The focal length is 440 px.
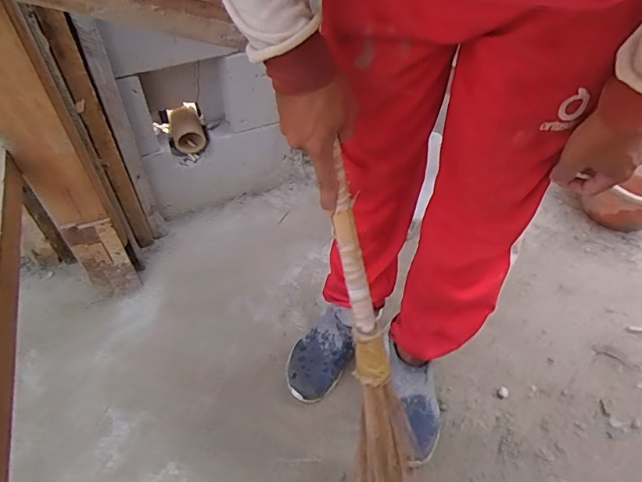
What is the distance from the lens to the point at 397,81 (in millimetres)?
528

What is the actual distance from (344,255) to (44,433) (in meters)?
0.685

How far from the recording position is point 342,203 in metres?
0.509

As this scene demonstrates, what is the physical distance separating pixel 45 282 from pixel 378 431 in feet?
2.749

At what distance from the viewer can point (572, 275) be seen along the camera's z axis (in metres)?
1.096

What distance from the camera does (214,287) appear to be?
102.2 centimetres

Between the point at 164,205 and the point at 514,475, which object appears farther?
the point at 164,205

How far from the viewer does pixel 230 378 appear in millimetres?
897

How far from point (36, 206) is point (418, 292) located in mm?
772

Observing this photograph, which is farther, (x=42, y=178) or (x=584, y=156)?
(x=42, y=178)

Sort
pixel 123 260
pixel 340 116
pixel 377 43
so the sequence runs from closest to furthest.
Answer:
1. pixel 340 116
2. pixel 377 43
3. pixel 123 260

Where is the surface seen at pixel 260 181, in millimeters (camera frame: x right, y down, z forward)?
(-164, -156, 1141)

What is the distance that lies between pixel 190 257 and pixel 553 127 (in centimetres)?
82.2

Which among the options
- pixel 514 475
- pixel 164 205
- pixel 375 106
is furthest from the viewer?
pixel 164 205

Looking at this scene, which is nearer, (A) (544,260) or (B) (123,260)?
(B) (123,260)

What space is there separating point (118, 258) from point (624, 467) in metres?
1.017

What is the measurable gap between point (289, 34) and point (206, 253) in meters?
0.767

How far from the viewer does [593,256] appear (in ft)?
3.703

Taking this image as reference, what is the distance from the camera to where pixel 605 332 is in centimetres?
101.3

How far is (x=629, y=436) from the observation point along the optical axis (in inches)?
34.60

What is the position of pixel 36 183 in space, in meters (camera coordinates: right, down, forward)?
(-0.463, -0.093, 0.672)

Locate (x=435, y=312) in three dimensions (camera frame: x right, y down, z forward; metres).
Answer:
(0.186, 0.117, 0.760)

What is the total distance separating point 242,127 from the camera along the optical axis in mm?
1004
